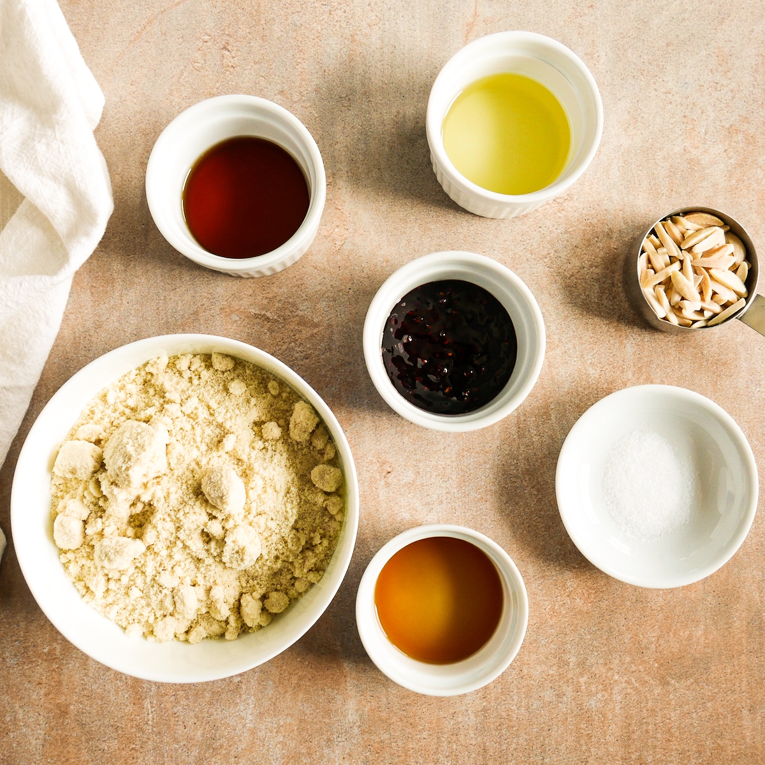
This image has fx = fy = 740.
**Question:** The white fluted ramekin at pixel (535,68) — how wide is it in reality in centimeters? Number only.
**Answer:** 7.7

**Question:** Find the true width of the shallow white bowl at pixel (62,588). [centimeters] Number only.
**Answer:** 14.4

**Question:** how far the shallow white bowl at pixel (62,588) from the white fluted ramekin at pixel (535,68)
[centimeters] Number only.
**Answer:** 30.7

